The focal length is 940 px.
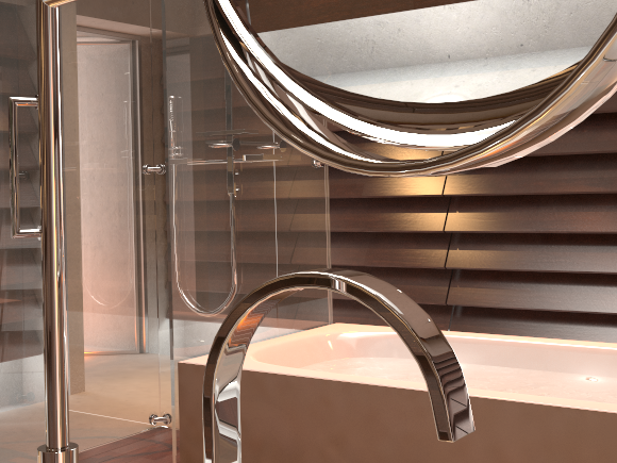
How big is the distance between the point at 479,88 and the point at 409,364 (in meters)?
2.94

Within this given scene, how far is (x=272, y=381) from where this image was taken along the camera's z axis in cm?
265

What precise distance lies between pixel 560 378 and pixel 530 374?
10 cm

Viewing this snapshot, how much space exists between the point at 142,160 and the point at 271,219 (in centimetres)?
96

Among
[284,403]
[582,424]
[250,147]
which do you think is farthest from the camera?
[250,147]

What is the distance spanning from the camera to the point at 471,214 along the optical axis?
494 centimetres

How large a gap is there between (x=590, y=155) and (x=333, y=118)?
4520mm

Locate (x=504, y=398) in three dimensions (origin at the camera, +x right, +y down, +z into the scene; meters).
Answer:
(0.46, 0.39, 2.28)

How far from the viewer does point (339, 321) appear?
540cm

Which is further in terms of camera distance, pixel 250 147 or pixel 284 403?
pixel 250 147

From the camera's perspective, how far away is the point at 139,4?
3964mm

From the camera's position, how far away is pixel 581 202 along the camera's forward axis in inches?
183

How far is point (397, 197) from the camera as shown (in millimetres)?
5232

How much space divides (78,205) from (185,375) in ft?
3.76

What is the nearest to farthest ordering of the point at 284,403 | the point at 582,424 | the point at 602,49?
the point at 602,49 < the point at 582,424 < the point at 284,403

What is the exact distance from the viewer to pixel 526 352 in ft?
10.1

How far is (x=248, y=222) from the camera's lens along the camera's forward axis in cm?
315

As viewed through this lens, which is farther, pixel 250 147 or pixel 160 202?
pixel 160 202

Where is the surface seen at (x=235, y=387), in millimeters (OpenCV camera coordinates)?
(-44, 94, 577)

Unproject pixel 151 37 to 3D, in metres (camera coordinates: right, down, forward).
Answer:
(-0.68, -0.84, 4.01)

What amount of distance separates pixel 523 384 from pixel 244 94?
2.64 metres

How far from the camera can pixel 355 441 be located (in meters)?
2.51

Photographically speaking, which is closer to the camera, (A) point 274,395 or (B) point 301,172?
(A) point 274,395
